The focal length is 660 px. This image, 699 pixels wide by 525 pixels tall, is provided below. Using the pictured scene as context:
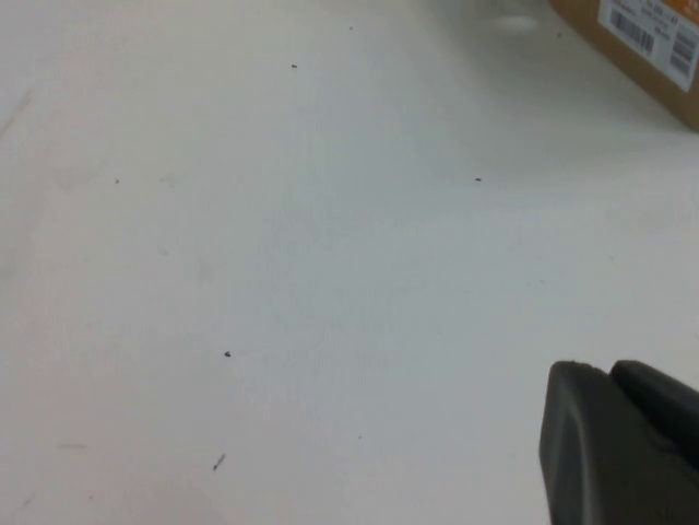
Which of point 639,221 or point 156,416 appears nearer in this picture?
point 156,416

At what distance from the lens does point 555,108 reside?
1.325ft

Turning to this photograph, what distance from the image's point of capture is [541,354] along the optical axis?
0.268m

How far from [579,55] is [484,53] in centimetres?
6.3

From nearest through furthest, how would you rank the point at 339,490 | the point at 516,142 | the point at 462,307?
1. the point at 339,490
2. the point at 462,307
3. the point at 516,142

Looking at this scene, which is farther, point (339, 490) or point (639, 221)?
point (639, 221)

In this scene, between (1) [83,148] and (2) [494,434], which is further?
(1) [83,148]

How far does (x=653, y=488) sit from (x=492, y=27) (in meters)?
0.473

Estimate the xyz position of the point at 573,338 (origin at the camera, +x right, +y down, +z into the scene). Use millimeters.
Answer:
(93, 25, 272)

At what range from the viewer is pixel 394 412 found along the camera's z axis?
252 millimetres

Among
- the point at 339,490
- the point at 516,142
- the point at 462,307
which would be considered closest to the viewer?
the point at 339,490

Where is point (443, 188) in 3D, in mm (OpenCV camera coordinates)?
(53, -48, 354)

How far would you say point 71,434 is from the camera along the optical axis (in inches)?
10.14

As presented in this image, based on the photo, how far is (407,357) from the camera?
0.272 m

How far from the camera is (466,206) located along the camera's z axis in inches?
13.43

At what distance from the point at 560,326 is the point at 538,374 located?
2.8 centimetres

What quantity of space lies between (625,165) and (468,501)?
0.218 m

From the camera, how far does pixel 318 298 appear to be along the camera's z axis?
300 mm

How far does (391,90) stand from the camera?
0.435m

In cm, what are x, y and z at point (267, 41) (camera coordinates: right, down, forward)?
(-5.9, -17.9, 50.4)

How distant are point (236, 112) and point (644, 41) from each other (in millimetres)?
252

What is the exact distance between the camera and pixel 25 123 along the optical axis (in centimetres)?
43.5

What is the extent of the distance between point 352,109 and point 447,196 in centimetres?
10.8
